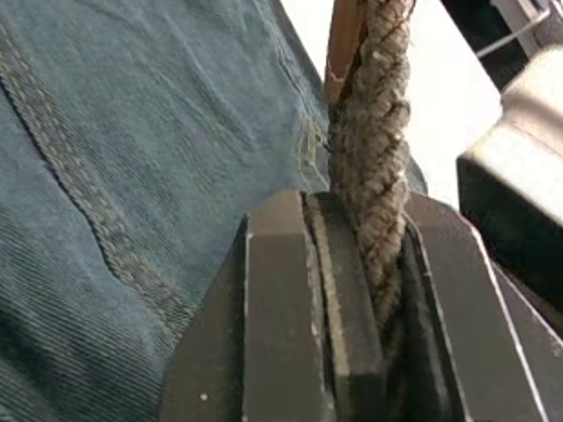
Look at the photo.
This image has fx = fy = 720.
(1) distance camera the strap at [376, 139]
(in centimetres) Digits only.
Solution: 7.3
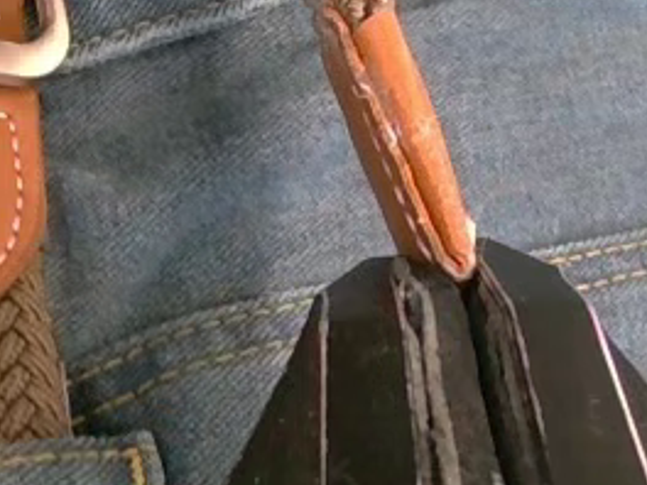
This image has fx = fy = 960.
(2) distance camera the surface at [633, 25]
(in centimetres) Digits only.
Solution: 20.0
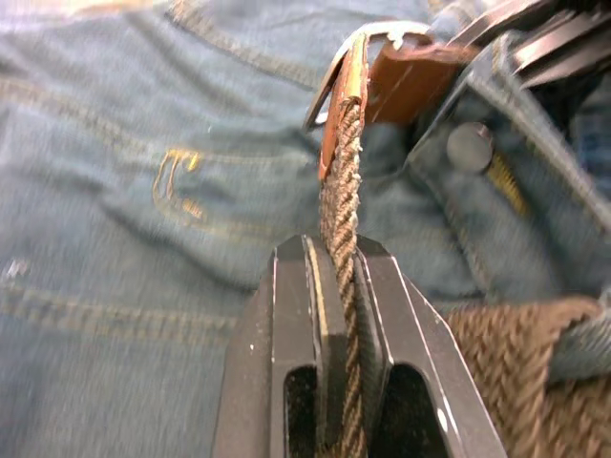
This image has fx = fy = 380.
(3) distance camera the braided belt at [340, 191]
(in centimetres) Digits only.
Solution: 7.9
